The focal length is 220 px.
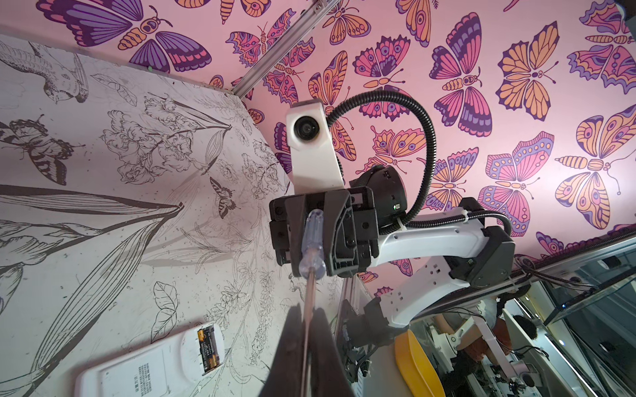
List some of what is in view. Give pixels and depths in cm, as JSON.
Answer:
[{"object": "batteries", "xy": [208, 349], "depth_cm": 29.2}, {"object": "screwdriver", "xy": [312, 241], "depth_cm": 14.3}]

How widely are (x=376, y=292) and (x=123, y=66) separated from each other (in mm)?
993

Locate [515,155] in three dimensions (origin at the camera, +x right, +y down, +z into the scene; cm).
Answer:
(62.7, -10.7, 66.4)

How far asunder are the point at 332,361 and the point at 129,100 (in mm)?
505

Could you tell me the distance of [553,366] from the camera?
0.673 meters

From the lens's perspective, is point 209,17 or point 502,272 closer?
point 502,272

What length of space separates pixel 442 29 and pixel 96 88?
0.832m

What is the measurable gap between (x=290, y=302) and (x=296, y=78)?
2.188 ft

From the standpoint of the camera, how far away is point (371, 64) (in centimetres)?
70.8

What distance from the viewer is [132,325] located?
0.252 metres

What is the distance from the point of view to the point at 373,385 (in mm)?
588

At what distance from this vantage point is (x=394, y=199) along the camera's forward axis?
0.270 metres

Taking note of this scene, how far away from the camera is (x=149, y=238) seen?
31.2 centimetres

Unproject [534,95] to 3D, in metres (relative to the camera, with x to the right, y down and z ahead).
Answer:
(0.638, -0.255, 0.622)

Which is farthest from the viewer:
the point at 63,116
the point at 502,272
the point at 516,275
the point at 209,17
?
the point at 516,275

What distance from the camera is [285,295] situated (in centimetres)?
48.4

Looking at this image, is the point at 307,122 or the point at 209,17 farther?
the point at 209,17

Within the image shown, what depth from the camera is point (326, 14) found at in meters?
0.715
